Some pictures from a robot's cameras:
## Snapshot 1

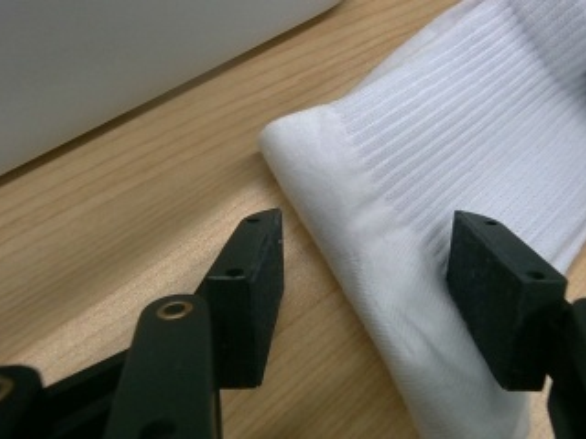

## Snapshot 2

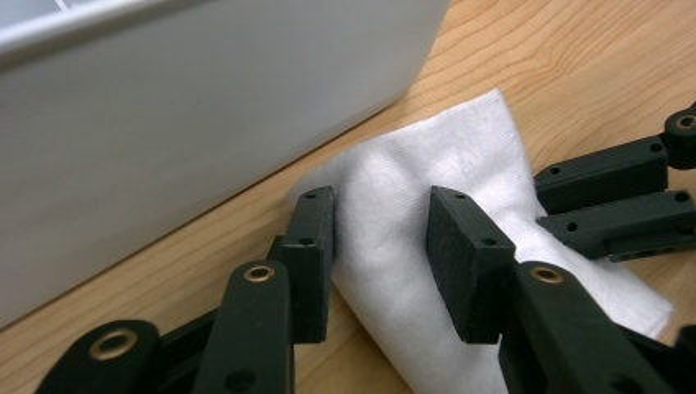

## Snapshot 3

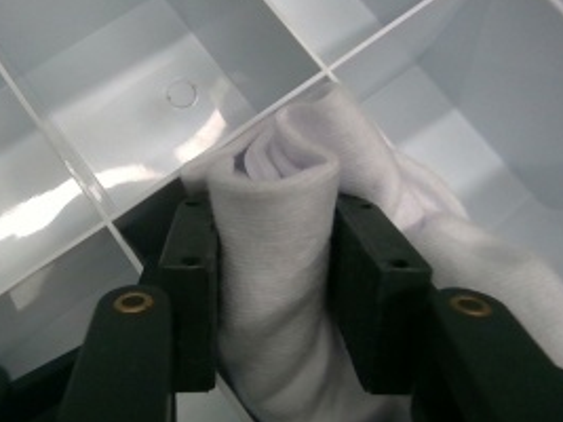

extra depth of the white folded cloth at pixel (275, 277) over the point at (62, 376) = 0.9 inches.
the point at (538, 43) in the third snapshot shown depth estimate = 8.2 inches.
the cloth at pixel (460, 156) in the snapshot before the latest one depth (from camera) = 6.0 inches.
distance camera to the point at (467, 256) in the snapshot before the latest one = 3.2 inches.
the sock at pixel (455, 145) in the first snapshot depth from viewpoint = 6.3 inches.
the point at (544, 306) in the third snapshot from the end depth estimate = 2.8 inches.
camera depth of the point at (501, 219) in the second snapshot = 6.3 inches.
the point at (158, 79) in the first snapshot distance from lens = 6.1 inches.
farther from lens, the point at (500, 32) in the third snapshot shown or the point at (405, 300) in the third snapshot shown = The point at (500, 32) in the third snapshot shown.
